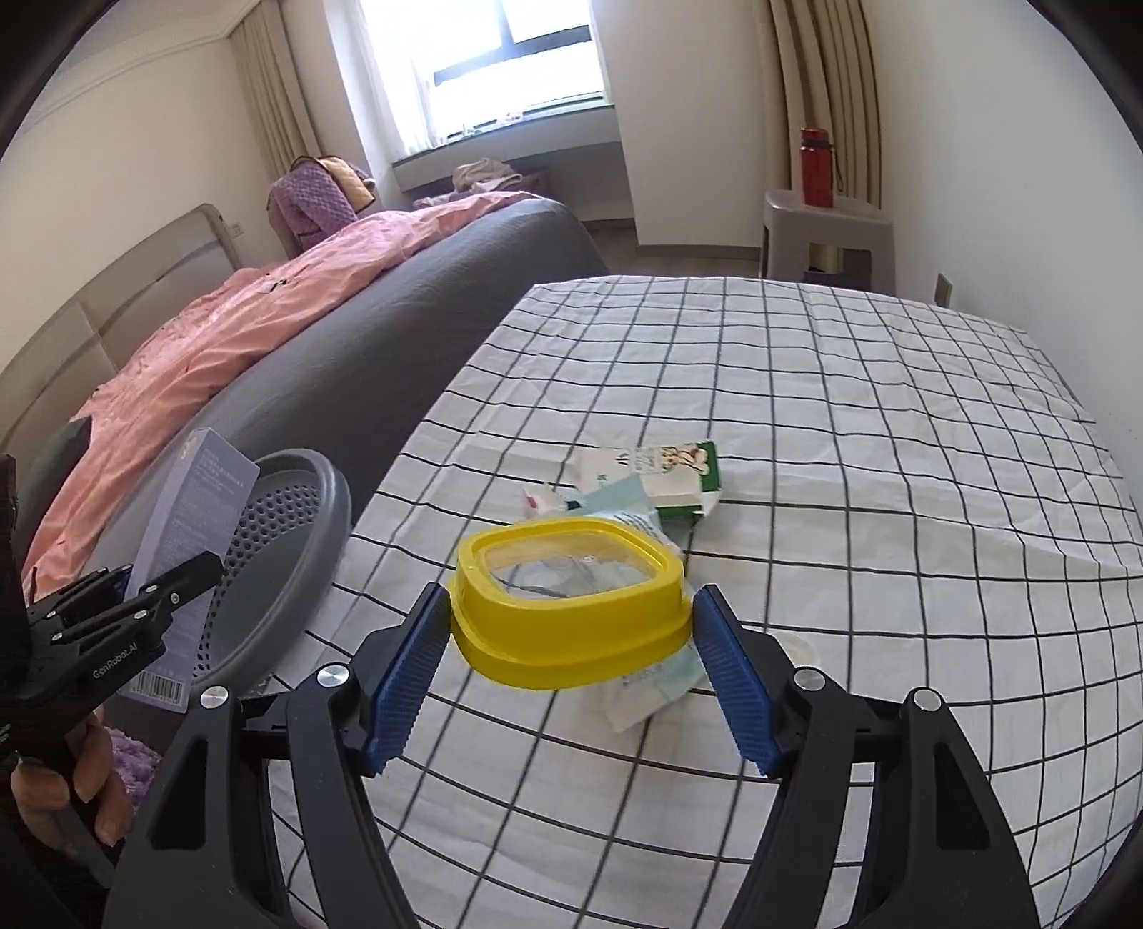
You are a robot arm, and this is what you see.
Q: Along the viewing direction, how far away is the yellow lid at (526, 633)?
A: Somewhere near 9.7cm.
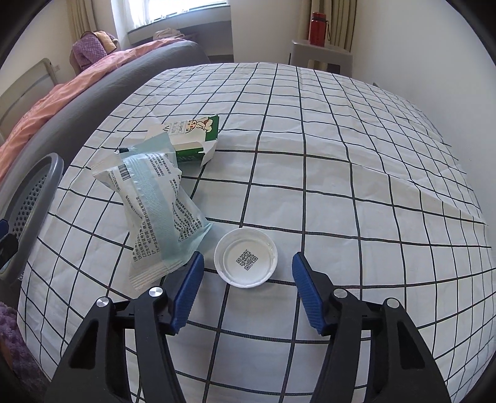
Q: Along the viewing direction, how far away is the lid at (245, 256)?
A: Somewhere near 12.8cm.
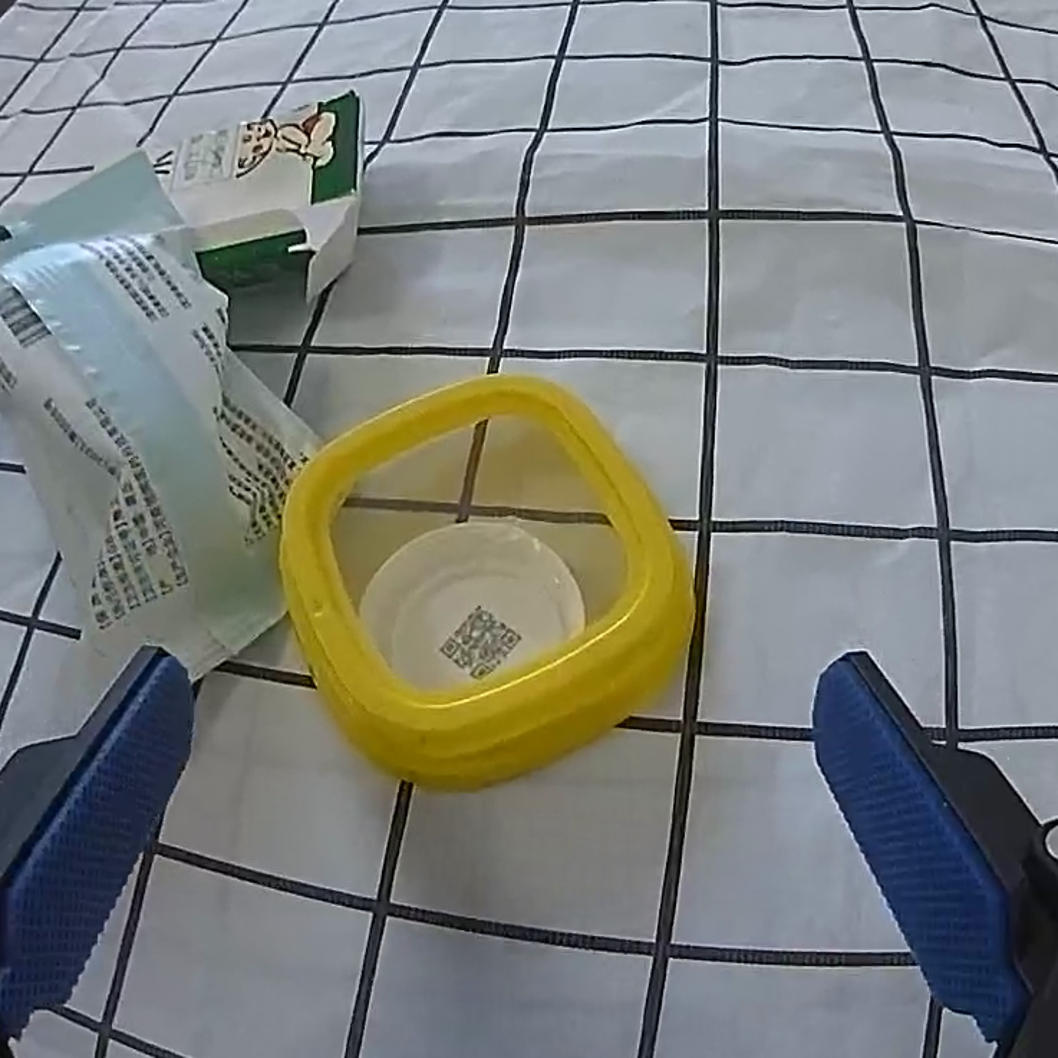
Q: Along the viewing direction, how far away is the yellow lid at (540, 702)?
A: Somewhere near 13.3cm.
